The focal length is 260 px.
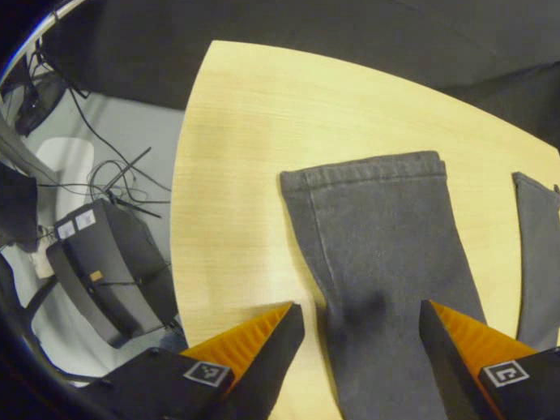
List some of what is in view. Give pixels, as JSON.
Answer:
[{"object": "pale wooden table", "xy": [240, 168]}]

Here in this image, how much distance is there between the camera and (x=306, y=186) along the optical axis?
18.9 cm

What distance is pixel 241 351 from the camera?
9.4 centimetres

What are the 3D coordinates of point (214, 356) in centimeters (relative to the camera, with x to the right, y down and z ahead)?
(-3.2, 6.6, 8.9)

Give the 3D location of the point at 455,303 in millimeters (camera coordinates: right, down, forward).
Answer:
(156, 105, 187)

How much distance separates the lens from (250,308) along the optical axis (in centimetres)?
16.8

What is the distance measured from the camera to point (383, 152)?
0.716ft

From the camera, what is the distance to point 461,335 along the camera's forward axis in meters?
0.079

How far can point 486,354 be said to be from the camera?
0.059 meters

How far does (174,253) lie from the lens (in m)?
0.167

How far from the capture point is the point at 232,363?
0.275ft
